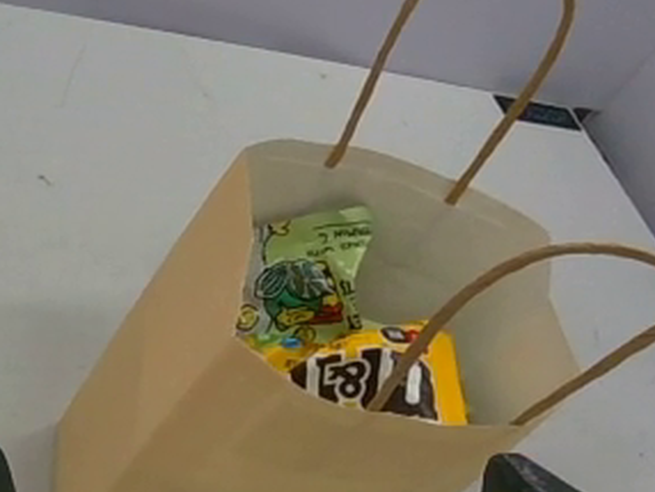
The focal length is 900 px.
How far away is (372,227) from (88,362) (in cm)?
19.9

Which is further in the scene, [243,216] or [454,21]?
[454,21]

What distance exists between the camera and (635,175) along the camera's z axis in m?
0.97

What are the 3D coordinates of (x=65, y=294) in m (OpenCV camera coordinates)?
(-0.149, 0.027, 0.505)

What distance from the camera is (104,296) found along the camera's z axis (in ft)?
1.70

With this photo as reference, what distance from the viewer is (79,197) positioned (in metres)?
0.56

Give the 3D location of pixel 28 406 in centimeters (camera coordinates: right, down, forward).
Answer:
(-15.3, 8.1, 44.4)

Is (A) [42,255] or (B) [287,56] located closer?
(A) [42,255]

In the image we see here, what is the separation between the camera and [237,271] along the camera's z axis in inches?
10.87

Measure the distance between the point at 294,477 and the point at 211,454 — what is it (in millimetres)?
35

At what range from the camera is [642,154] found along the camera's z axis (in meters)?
0.97

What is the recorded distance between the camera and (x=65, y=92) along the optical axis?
61.9 centimetres

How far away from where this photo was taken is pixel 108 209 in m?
0.57

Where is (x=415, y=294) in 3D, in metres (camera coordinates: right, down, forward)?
(0.037, 0.021, 0.390)

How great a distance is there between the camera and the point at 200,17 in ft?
2.43

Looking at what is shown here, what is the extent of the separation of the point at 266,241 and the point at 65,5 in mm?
417

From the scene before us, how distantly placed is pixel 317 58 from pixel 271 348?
52.0 cm

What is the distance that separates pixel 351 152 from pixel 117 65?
37.0 cm

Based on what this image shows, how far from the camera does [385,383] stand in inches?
12.15

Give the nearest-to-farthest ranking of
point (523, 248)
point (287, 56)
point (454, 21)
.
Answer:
1. point (523, 248)
2. point (287, 56)
3. point (454, 21)

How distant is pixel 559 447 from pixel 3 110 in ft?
1.42

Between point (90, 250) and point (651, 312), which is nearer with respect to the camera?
point (90, 250)

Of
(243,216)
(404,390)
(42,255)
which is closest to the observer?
(243,216)
